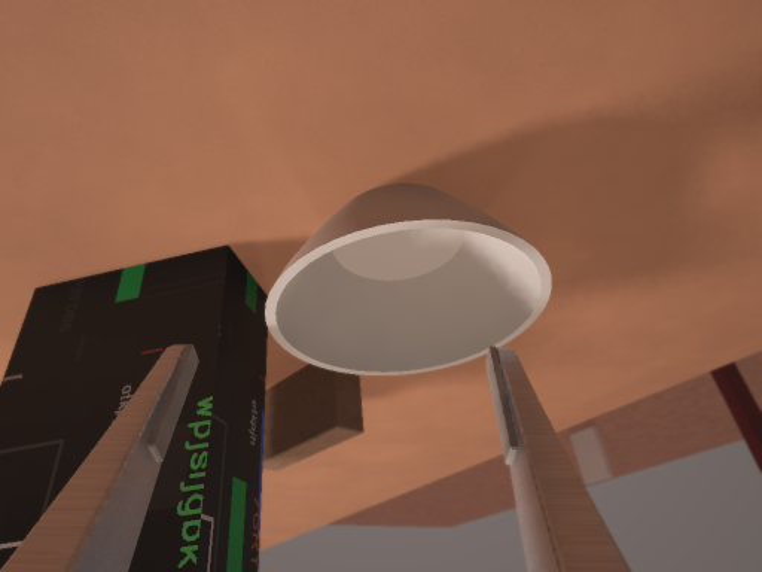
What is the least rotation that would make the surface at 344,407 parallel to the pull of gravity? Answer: about 0°
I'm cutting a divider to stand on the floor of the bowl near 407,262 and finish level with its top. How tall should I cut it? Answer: about 3.3 cm
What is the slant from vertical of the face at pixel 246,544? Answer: about 0°
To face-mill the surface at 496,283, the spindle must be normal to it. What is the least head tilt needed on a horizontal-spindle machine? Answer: about 31°
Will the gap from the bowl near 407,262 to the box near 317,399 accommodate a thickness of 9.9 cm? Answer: no
